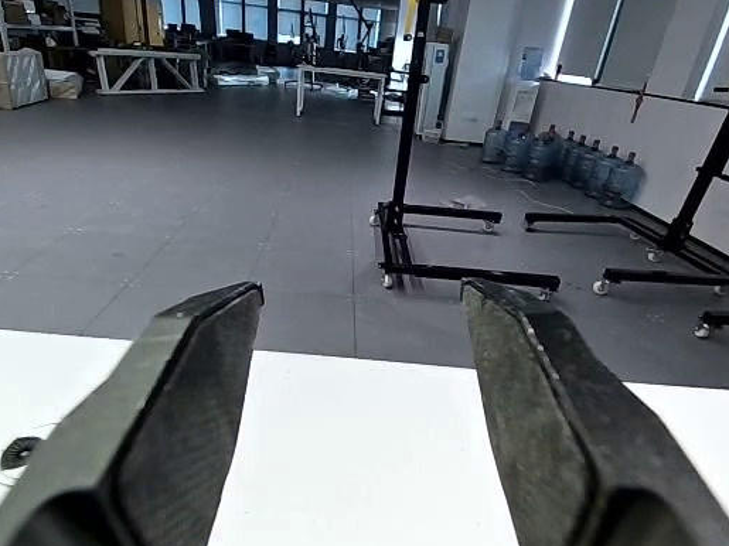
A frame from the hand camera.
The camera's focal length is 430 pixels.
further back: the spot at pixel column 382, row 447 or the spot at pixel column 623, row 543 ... spot at pixel column 382, row 447
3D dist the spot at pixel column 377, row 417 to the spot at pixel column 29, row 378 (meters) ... 0.307
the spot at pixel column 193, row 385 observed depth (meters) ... 0.066
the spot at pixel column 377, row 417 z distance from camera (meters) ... 0.379
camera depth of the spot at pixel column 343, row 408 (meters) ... 0.383
